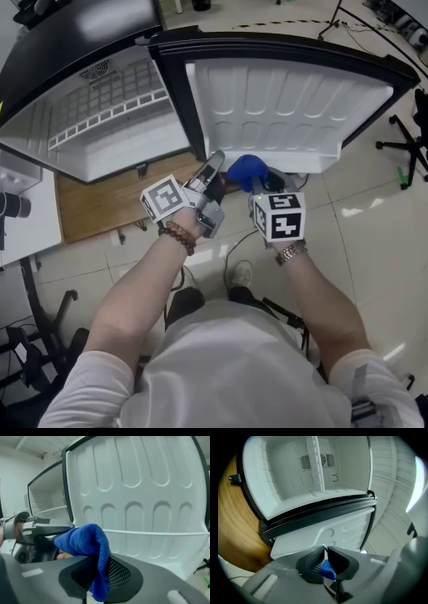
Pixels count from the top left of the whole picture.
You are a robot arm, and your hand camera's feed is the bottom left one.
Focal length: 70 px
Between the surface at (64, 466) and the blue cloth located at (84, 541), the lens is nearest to the blue cloth located at (84, 541).
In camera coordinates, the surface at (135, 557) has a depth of 16.5cm.
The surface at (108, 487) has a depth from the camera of 14.1cm.
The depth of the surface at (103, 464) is 12.8cm.
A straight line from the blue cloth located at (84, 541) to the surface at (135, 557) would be 16.3cm long.
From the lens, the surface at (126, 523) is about 15.0cm away.
